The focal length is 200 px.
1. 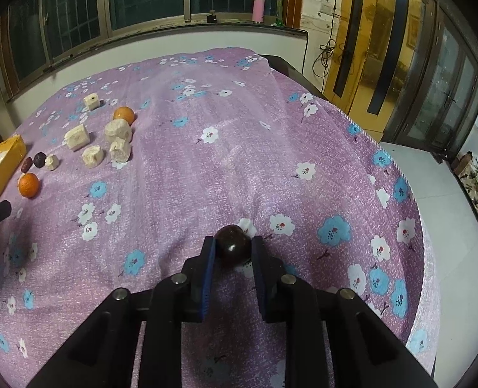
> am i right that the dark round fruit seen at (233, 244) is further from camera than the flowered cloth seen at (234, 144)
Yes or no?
No.
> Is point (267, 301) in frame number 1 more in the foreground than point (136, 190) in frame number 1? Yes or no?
Yes.
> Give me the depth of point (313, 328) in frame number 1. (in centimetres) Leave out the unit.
4.8
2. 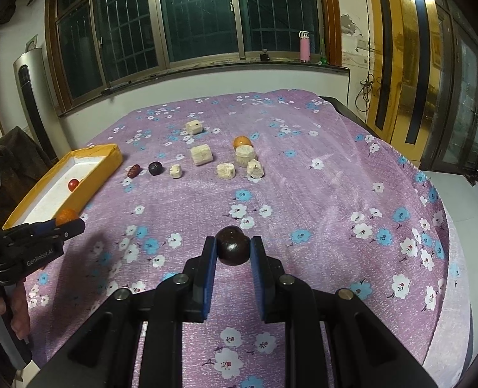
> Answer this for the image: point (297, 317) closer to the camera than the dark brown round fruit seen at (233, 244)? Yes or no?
Yes.
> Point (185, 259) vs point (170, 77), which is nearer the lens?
point (185, 259)
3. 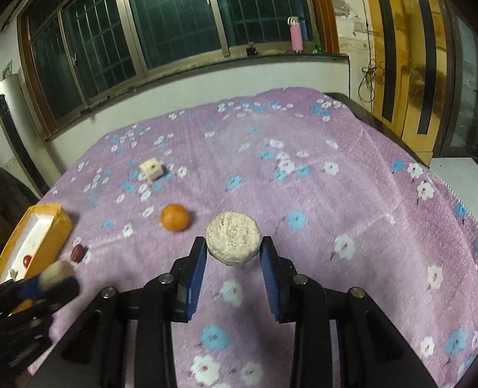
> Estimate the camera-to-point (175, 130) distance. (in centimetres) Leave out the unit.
43.9
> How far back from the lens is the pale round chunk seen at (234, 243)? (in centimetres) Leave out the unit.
10.3
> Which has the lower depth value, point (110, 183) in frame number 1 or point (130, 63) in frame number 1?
point (110, 183) in frame number 1
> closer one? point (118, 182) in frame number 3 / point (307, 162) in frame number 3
point (307, 162) in frame number 3
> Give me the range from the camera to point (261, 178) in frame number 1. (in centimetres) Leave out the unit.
15.7
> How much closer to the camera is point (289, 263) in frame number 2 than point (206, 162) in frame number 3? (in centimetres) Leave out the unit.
12.3
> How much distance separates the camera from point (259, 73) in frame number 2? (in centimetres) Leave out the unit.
112.6
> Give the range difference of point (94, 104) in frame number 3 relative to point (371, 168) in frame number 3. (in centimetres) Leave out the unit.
83.5
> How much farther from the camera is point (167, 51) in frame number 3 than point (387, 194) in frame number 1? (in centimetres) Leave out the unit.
86.0
